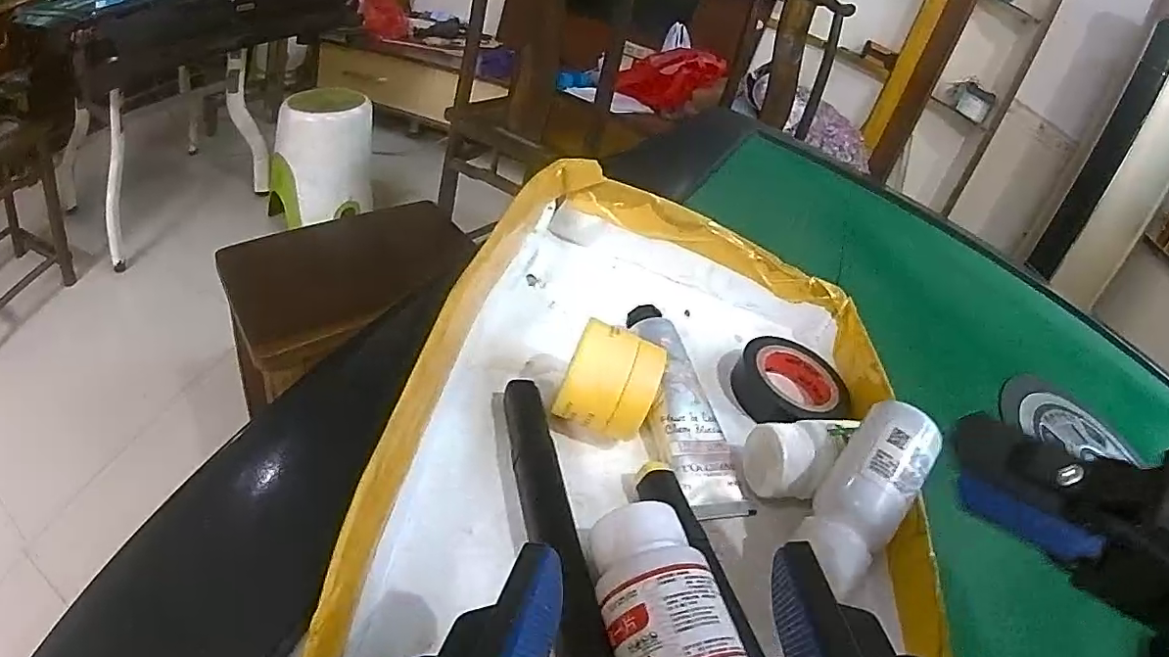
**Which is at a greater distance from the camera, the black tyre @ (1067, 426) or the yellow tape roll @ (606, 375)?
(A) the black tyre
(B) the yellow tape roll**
A

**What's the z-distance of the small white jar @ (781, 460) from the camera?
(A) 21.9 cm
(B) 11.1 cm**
A

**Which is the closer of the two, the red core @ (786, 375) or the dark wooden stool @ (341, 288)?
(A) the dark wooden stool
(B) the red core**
B

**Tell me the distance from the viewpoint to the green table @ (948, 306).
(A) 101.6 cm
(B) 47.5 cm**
B

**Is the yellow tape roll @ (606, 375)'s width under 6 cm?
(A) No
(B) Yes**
B

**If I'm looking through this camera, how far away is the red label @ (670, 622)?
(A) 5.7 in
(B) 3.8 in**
A

